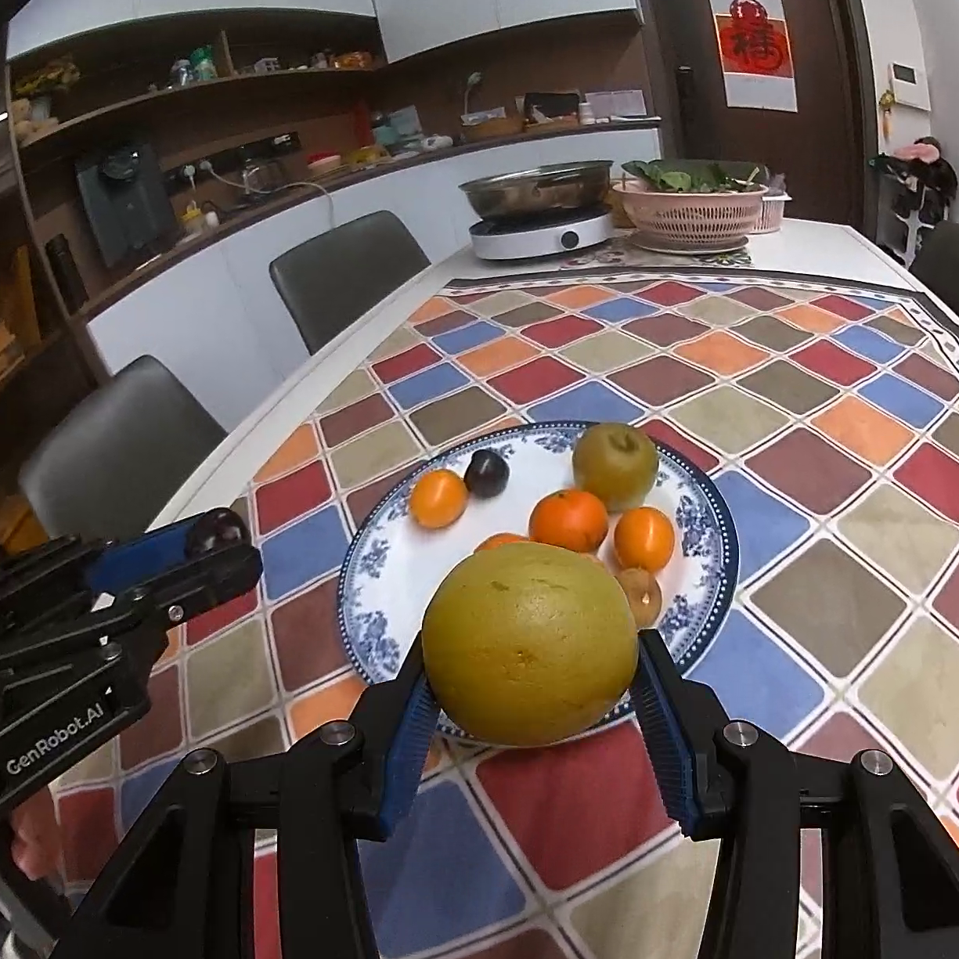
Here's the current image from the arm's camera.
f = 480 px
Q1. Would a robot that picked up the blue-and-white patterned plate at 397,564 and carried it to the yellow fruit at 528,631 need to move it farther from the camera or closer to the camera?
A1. Closer.

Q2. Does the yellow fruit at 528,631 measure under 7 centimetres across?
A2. Yes.

